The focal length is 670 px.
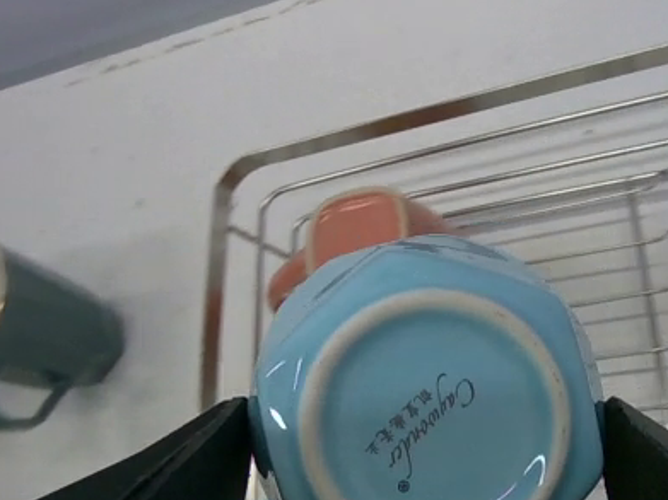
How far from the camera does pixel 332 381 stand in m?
0.115

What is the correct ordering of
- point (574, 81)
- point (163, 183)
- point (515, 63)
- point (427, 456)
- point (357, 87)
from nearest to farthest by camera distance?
point (427, 456)
point (574, 81)
point (515, 63)
point (357, 87)
point (163, 183)

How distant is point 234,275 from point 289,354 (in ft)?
1.236

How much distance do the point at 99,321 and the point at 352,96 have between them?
0.785 feet

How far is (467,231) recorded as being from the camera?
0.421 m

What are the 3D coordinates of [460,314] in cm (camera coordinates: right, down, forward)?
(2.2, 1.1, 11.4)

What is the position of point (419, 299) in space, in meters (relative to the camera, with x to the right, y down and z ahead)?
(0.015, 0.009, 0.115)

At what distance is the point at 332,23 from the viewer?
1.785 ft

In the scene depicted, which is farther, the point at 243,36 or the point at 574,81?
the point at 243,36

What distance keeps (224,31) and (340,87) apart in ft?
0.450

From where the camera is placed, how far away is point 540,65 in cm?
44.7

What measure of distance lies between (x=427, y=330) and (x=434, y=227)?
0.192m

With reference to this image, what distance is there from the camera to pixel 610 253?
1.230 ft

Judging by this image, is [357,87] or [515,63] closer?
[515,63]

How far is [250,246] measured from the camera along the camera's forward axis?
0.496 m

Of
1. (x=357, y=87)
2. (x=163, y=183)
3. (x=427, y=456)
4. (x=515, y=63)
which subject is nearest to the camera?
(x=427, y=456)

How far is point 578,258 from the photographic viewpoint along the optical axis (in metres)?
0.383

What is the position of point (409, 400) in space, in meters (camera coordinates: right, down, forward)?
(0.013, 0.026, 0.114)

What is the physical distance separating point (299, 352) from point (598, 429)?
5.6 cm

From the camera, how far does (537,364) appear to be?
0.111 metres

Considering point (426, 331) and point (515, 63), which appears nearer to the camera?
point (426, 331)

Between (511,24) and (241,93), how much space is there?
0.707 ft

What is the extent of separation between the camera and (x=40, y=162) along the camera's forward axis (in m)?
0.630
